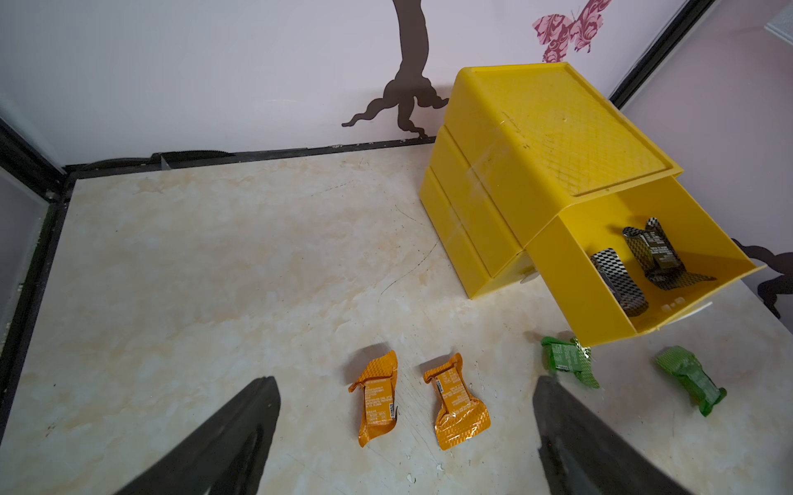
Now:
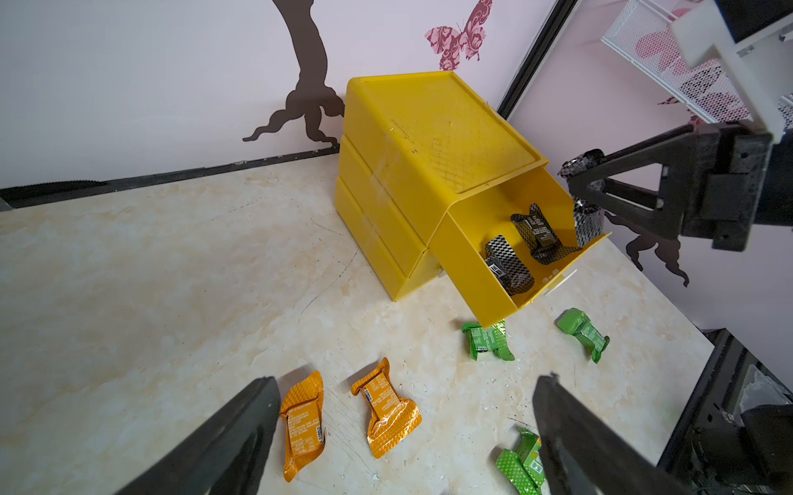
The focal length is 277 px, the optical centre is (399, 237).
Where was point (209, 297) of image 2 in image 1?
[305, 264]
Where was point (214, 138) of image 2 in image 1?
[319, 122]
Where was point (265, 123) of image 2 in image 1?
[363, 110]
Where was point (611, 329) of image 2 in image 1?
[729, 381]
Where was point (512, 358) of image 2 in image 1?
[596, 385]
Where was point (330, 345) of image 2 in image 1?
[405, 329]
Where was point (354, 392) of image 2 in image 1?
[426, 380]
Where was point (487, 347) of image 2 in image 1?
[568, 367]
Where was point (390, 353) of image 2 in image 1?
[462, 350]
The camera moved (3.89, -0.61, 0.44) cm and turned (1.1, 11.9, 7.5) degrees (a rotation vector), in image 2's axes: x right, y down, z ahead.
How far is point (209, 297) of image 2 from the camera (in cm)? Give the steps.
Match in image 1: (305, 264)
Lens distortion: small
Without the rotation = (305, 264) rotated by (-1.1, -11.9, -7.5) degrees = (240, 290)
Disparity in x = 240 - 209 = 31 px
Pixels from centre = 240 - 399 = -159 px
Depth = (focal length * move right - pixels from centre * move ahead) / disparity = (277 * 3.89 - (-159) * 0.44) / 31 = (1077.53 - (-69.96)) / 31 = 1147.49 / 31 = 37.0 cm
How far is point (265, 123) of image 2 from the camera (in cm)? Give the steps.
Match in image 1: (363, 110)
Lens distortion: small, but non-square pixels can throw off triangulation
Depth ≈ 51.1 cm
